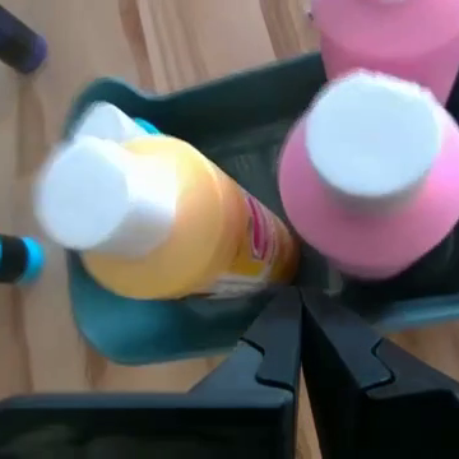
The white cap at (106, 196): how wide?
approx. 0.034 metres

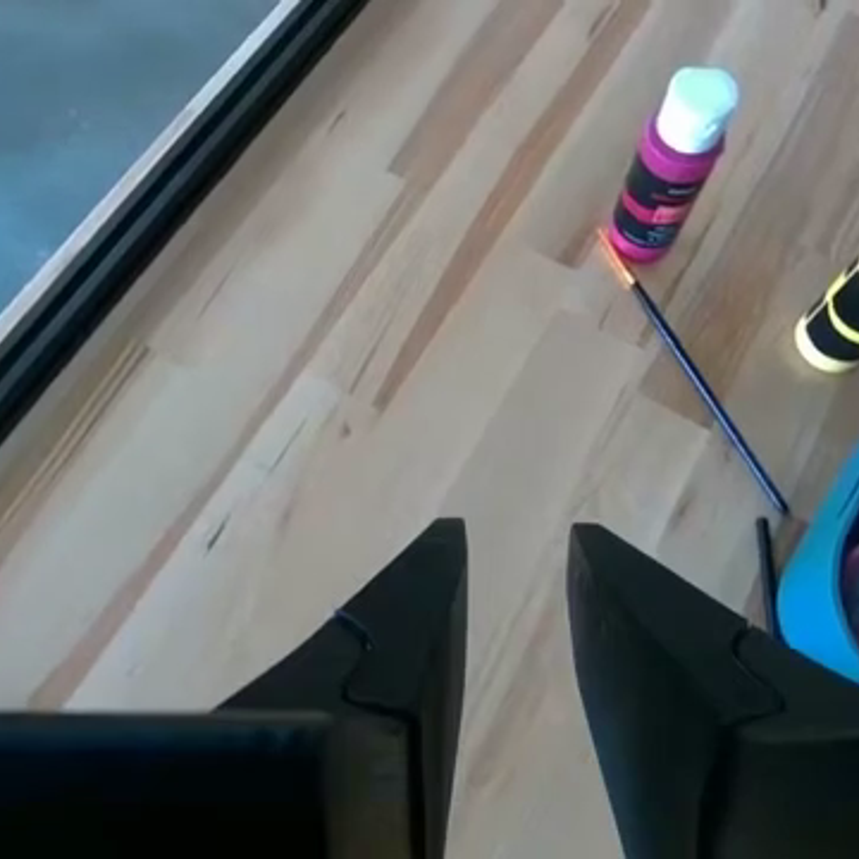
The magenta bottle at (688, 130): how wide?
approx. 0.030 metres

